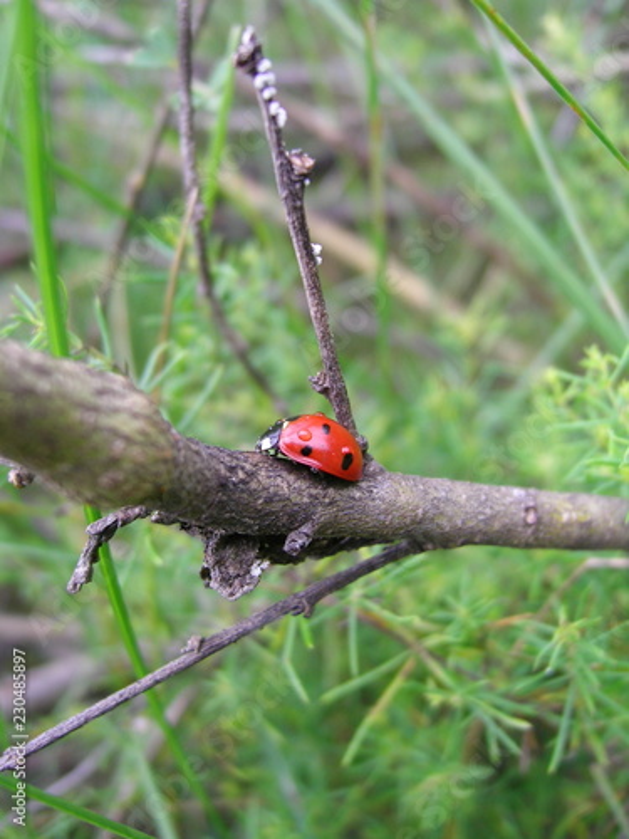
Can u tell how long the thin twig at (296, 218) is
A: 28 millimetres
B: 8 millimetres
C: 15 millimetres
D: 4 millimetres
A

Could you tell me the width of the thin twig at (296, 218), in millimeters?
1 millimetre

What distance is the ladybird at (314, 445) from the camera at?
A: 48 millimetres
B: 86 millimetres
B

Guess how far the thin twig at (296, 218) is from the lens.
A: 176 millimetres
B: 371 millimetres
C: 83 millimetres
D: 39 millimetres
C

